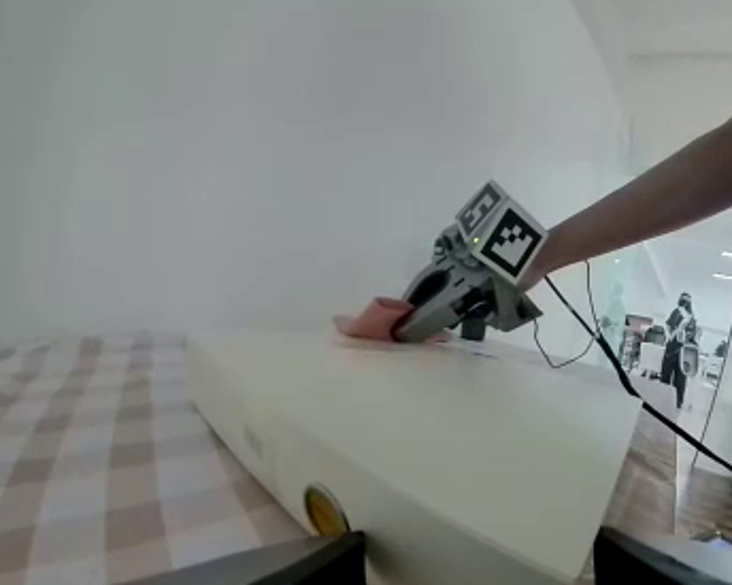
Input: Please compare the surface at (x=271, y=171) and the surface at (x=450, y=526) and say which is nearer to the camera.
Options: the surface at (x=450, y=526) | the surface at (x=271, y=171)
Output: the surface at (x=450, y=526)
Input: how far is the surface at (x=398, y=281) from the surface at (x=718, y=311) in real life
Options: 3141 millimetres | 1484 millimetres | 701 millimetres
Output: 3141 millimetres
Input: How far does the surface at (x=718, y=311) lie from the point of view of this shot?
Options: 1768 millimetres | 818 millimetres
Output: 1768 millimetres
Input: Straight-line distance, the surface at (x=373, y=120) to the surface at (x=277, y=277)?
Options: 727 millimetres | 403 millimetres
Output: 403 millimetres
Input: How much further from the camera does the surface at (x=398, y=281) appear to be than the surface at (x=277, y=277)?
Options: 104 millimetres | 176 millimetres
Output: 176 millimetres
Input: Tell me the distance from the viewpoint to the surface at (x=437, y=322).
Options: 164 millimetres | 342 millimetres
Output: 342 millimetres
